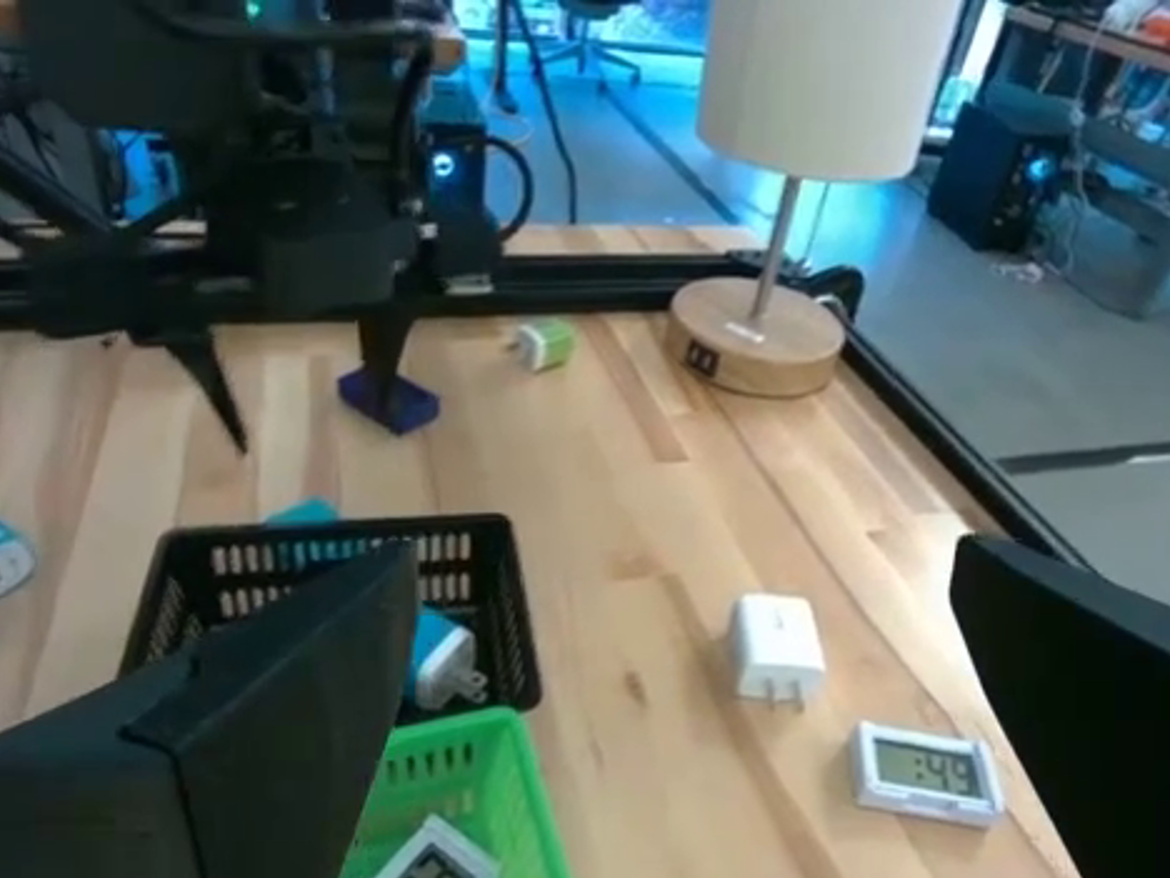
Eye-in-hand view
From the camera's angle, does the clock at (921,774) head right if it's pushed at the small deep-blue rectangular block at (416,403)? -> no
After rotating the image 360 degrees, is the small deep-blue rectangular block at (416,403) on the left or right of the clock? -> left
